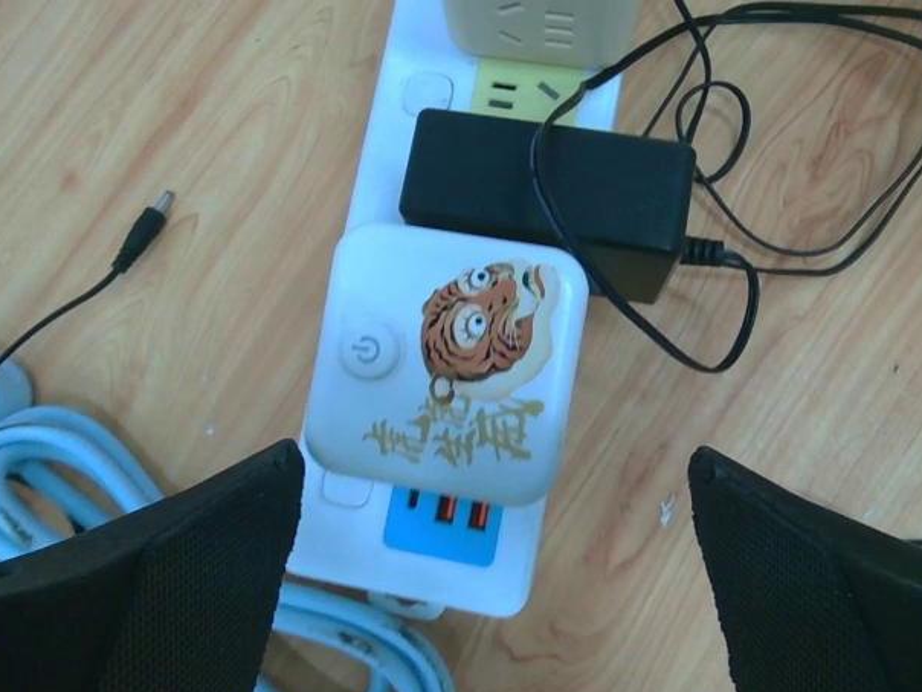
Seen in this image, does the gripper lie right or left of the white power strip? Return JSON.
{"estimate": "right"}
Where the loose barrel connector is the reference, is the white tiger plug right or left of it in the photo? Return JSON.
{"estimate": "right"}
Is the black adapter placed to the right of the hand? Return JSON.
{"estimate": true}
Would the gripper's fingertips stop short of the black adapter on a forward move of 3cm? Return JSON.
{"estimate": true}
